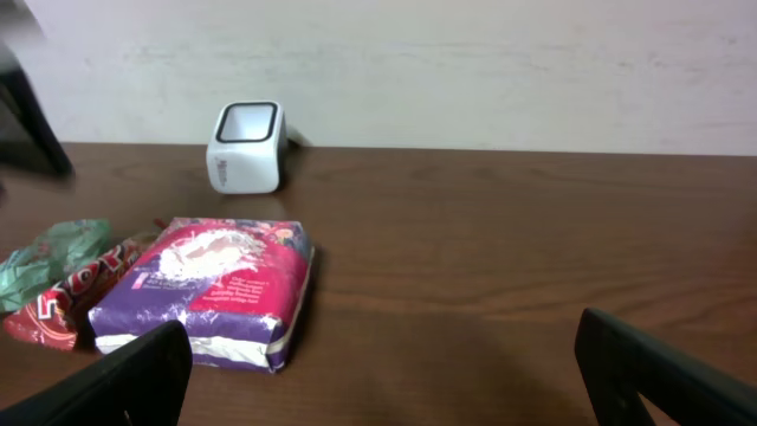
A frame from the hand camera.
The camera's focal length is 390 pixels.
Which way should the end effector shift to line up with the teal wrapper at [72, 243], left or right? Compared with the jaws, the teal wrapper at [72, 243] is off to the left.
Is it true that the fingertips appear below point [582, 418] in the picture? No.
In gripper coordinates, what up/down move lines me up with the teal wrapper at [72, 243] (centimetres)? The up/down move of the end effector in its own frame that lines it up with the teal wrapper at [72, 243] is 10.2 centimetres down.
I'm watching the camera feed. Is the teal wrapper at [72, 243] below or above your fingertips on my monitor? In the frame, the teal wrapper at [72, 243] is above the fingertips.
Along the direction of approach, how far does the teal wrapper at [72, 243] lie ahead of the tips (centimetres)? Along where the gripper points, the separation between its tips and the teal wrapper at [72, 243] is 23.4 centimetres.
